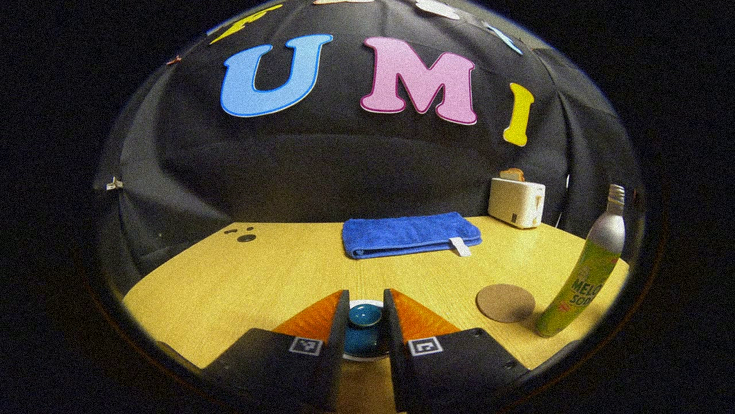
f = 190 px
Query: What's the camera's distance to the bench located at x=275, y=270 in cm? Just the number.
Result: 27.5
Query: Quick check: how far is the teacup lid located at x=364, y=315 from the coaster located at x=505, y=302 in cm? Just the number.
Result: 19.3
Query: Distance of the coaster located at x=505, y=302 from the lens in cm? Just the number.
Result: 16.4
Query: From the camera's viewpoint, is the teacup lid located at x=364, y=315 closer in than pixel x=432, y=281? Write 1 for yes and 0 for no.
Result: 1
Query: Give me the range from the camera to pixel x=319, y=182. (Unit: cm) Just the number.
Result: 49.2
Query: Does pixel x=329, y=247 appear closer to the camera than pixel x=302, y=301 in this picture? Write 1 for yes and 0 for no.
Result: 0
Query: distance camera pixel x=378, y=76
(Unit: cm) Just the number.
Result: 36.8
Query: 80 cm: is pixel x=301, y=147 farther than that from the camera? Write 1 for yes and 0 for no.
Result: 0
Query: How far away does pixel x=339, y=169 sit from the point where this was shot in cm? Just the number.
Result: 48.1
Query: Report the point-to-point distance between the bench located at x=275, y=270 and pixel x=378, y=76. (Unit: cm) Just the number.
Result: 56.1
